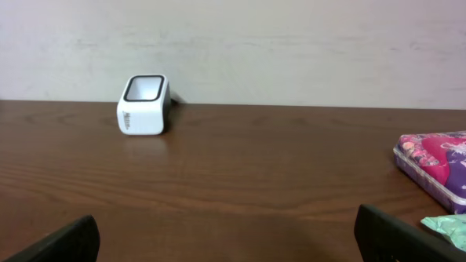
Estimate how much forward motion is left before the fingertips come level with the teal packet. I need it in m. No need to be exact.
0.14
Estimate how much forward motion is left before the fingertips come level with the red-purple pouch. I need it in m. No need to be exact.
0.22
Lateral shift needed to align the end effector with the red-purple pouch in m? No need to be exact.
right by 0.28
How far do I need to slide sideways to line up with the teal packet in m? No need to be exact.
right by 0.25
